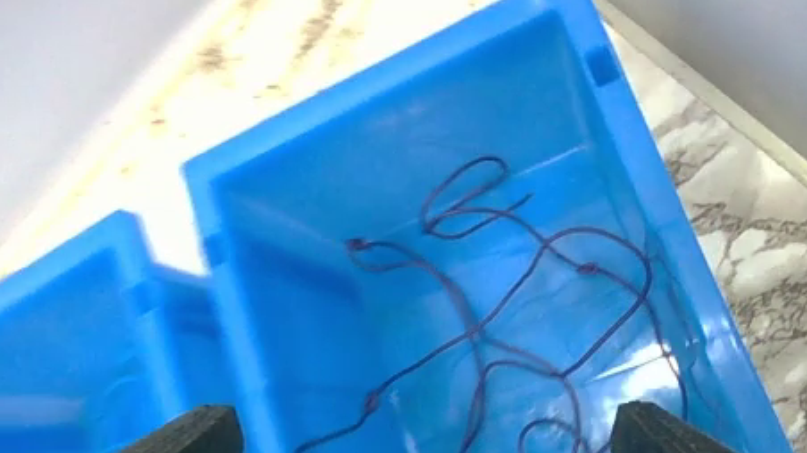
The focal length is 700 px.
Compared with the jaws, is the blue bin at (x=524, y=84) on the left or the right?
Right.
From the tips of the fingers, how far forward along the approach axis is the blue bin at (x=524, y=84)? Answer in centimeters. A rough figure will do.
15 centimeters.
